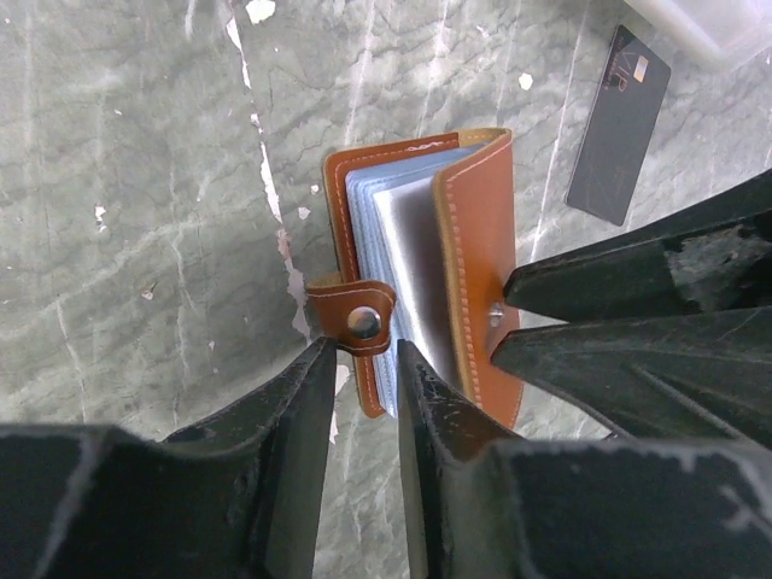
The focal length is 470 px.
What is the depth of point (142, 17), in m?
0.12
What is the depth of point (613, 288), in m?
0.14
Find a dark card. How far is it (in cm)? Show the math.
Pixel: (633, 85)
Endpoints: (593, 215), (645, 46)
Apparent span = √((645 − 593)² + (215 − 46)²) = 177 px
True span ≈ 8.5 cm
Depth = focal length × true span / apparent span = 470 × 8.5 / 177 = 22.6 cm
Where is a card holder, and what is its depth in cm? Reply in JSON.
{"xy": [473, 196], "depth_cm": 12.9}
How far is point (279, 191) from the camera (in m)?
0.15
